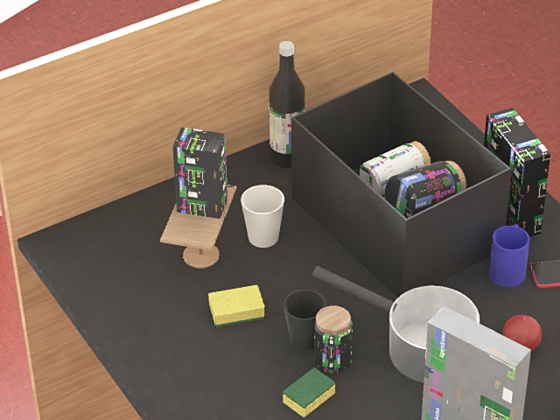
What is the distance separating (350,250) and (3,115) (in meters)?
0.75

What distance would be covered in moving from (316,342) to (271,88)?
24.75 inches

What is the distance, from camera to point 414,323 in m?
3.48

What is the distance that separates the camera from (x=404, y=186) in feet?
11.43

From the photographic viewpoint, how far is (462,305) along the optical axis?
134.84 inches

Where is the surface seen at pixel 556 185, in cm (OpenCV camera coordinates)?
(80.3, -7.3, 517.3)

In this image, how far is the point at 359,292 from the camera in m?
3.40

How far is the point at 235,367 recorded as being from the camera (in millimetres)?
3406

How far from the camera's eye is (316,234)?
12.069ft

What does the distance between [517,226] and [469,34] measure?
2.23 meters

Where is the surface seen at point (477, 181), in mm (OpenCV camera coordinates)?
(400, -58, 3607)

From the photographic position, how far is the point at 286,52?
3652 millimetres

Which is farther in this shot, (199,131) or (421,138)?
(421,138)

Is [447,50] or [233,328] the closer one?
[233,328]

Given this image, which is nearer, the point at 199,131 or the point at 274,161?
the point at 199,131

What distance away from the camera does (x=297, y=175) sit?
3.70 m

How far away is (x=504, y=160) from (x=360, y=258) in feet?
1.15
